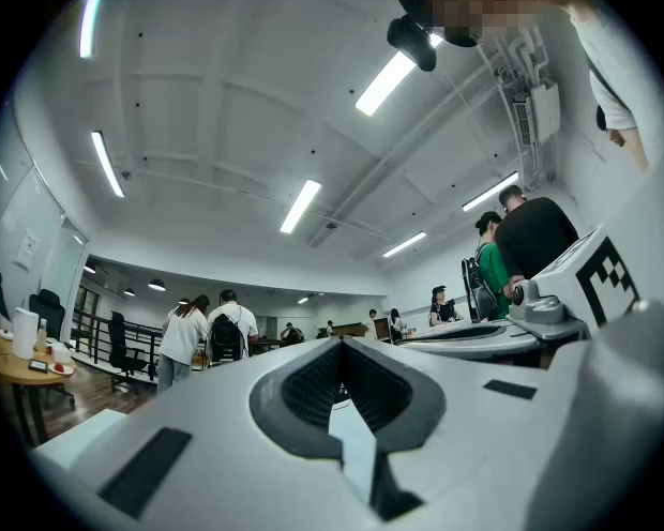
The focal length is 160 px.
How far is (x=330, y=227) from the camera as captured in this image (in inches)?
106.52

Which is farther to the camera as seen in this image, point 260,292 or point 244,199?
point 260,292

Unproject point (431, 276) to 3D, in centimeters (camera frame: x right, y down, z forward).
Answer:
(291.8, 35.0, 430.8)

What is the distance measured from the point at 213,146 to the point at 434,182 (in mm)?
4172

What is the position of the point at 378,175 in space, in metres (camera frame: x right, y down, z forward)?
(0.864, -1.694, 2.701)

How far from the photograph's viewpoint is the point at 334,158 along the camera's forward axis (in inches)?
95.28

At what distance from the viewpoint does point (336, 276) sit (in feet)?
14.831

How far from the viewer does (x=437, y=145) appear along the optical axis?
2057mm

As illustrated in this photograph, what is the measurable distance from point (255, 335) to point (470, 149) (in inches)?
175.38

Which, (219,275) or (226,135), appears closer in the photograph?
(226,135)

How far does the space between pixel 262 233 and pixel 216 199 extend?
1304 millimetres

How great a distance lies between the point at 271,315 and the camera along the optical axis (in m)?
5.439

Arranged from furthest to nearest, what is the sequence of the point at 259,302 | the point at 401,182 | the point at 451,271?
the point at 259,302
the point at 451,271
the point at 401,182

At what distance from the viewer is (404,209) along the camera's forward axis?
11.675ft

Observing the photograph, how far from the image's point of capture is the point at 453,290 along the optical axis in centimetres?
373.9

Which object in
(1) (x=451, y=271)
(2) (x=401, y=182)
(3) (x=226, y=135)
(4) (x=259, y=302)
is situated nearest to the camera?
(3) (x=226, y=135)

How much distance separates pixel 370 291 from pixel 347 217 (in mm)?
2535

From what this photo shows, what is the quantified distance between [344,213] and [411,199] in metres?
1.592

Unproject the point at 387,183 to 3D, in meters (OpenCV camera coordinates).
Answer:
(1.092, -1.633, 2.895)

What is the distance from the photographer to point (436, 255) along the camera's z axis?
4326 mm

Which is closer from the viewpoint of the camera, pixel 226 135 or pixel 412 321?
pixel 226 135

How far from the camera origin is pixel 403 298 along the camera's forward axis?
4817 millimetres

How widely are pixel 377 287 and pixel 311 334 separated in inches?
114.42
